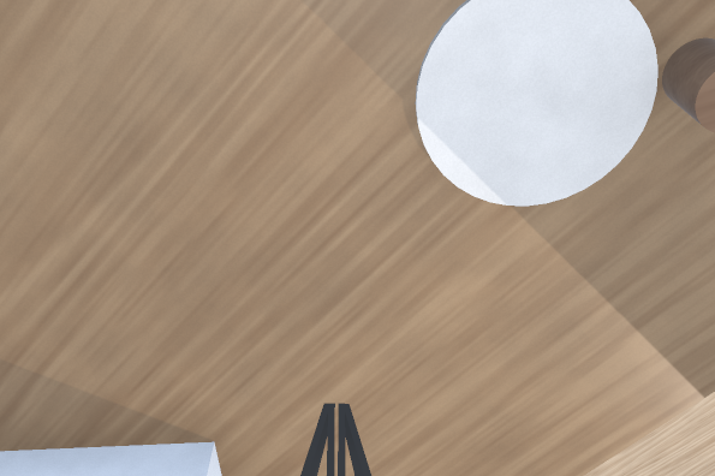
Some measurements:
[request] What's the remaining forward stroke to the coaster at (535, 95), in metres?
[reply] Roughly 0.147 metres
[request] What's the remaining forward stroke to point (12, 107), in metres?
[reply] Roughly 0.153 metres
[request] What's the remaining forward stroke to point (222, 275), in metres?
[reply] Roughly 0.154 metres
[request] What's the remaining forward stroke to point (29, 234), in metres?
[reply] Roughly 0.154 metres
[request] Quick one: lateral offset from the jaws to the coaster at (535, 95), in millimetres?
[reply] Right 75 millimetres
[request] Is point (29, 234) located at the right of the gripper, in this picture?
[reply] No
